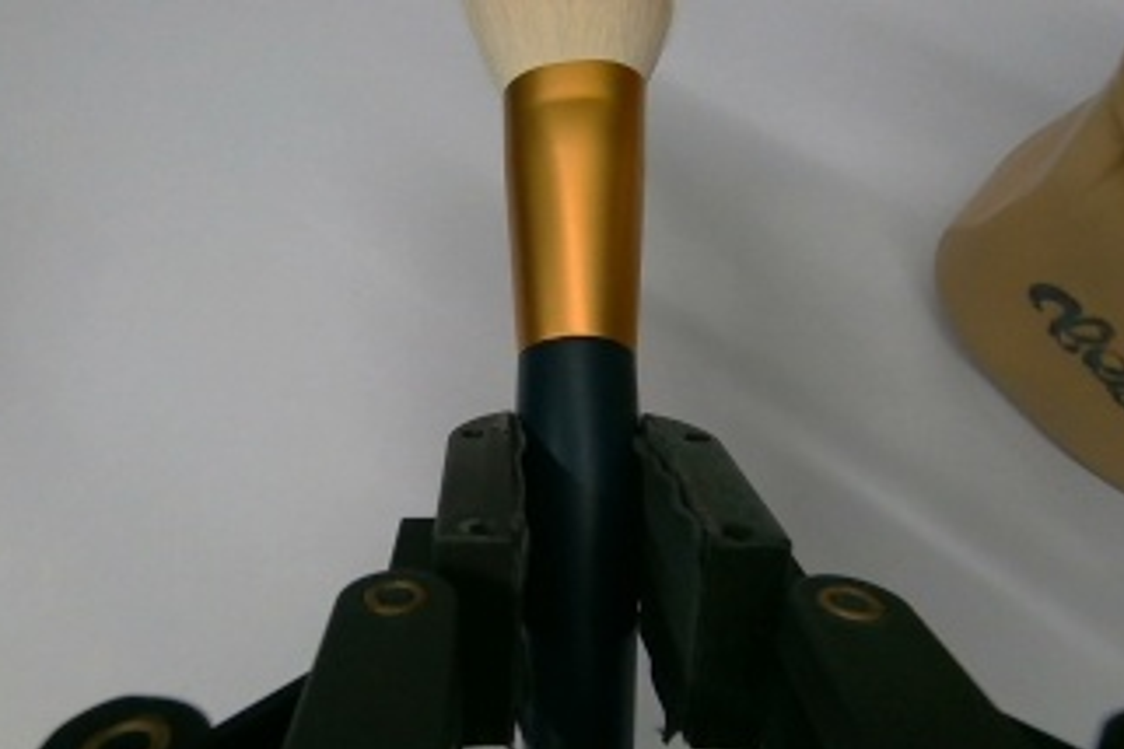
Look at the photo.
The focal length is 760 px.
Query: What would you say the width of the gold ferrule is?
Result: 17 mm
